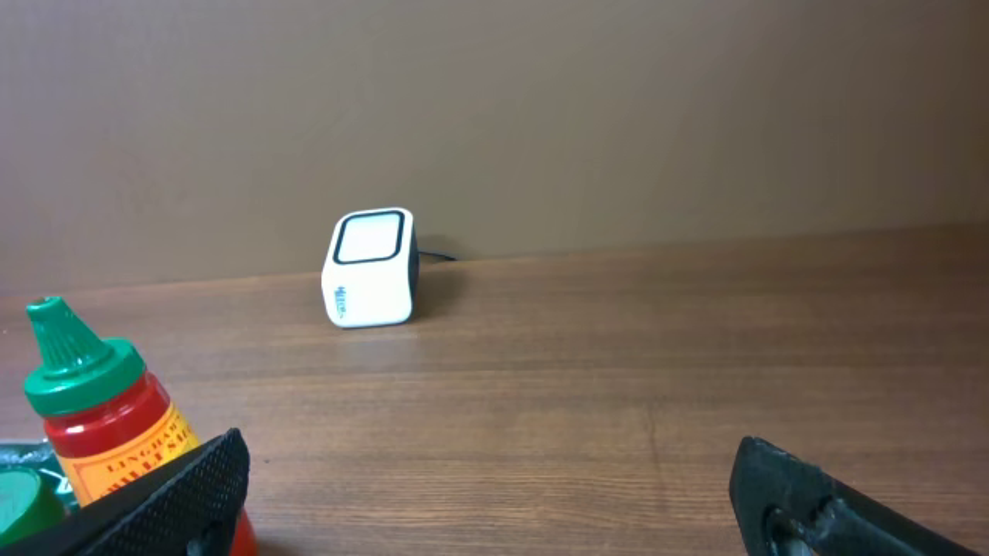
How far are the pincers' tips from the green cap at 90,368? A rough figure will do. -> The distance separating the green cap at 90,368 from the fingertips is 20 cm.
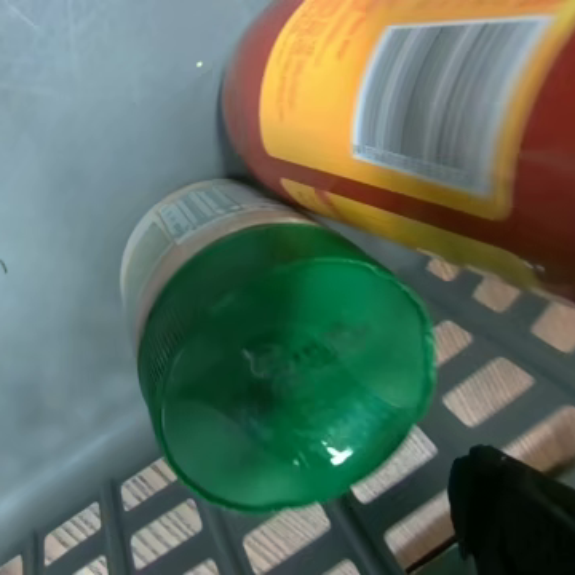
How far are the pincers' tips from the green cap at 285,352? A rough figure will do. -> The distance separating the green cap at 285,352 from the fingertips is 3 cm.
